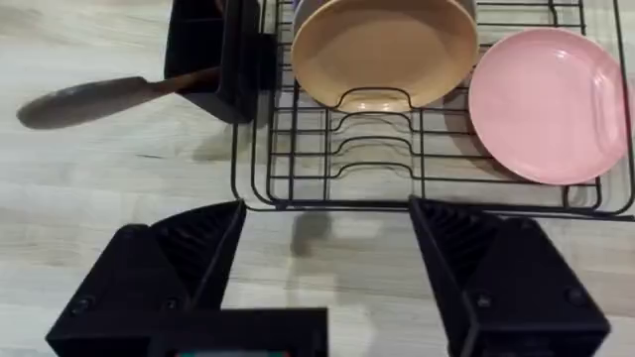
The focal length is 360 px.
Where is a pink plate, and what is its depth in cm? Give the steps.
Pixel: (551, 99)
Edge pixels: (548, 28), (548, 183)
Apparent size = 183 - 28 = 155 px
True size ≈ 17.6 cm
Depth = focal length × true size / apparent size = 360 × 17.6 / 155 = 40.9 cm
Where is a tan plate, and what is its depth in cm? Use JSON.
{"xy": [382, 45], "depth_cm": 35.6}
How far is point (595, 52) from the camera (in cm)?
40.4
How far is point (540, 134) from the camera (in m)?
0.41
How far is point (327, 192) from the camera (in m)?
0.42
